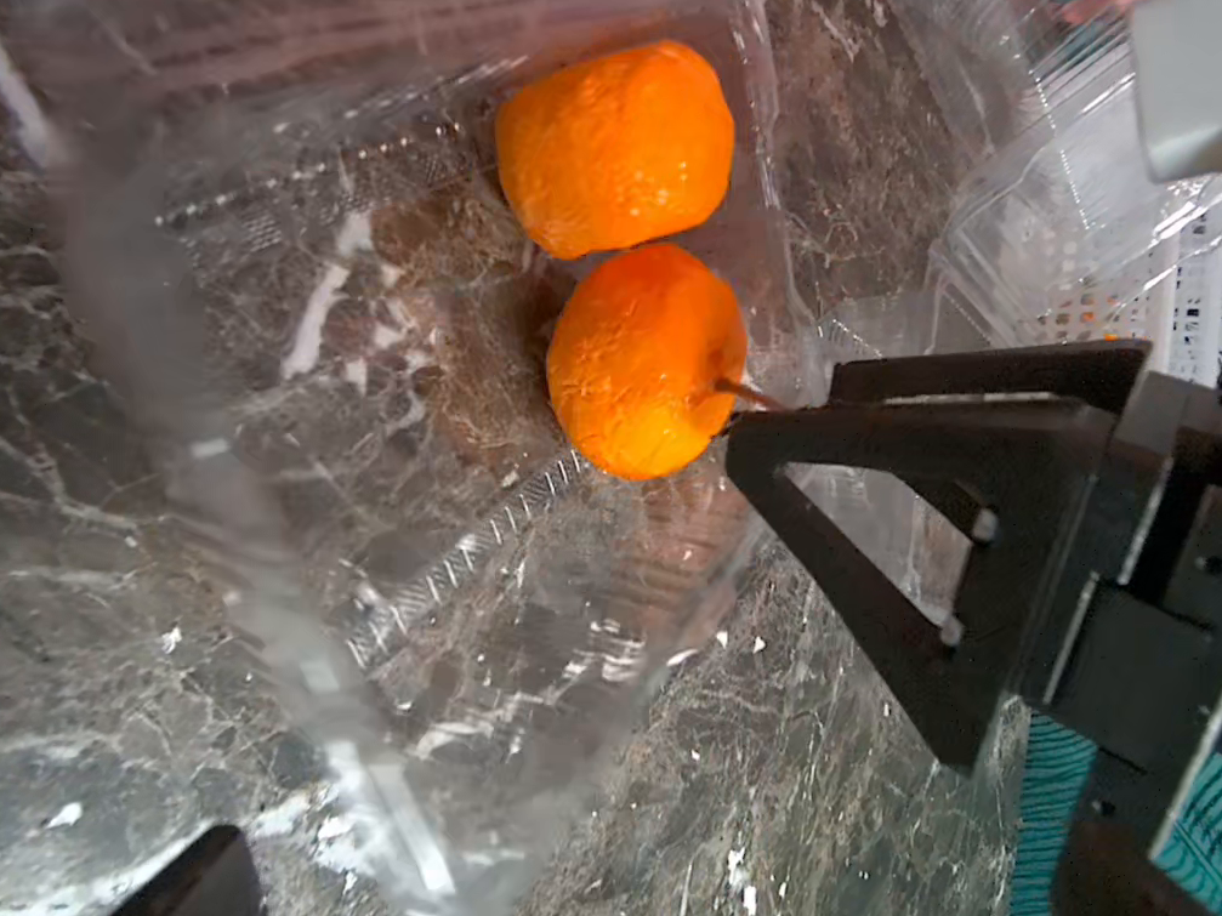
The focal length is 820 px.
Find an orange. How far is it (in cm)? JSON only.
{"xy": [615, 137], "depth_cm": 18.4}
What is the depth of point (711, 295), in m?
0.21
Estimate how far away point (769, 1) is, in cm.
31.2
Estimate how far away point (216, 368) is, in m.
0.16
